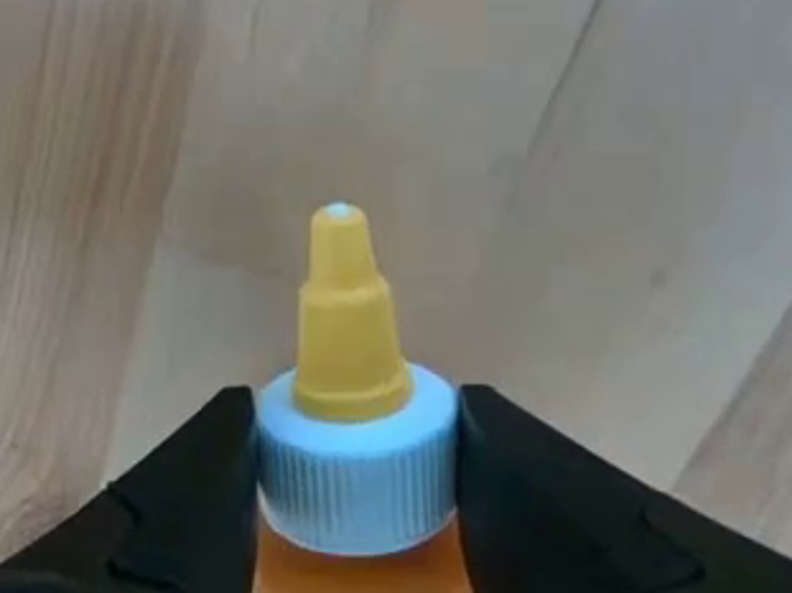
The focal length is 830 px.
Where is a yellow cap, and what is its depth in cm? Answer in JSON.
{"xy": [352, 380], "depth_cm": 9.9}
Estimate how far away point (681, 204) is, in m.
0.107
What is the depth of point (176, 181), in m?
0.108
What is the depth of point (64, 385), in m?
0.124
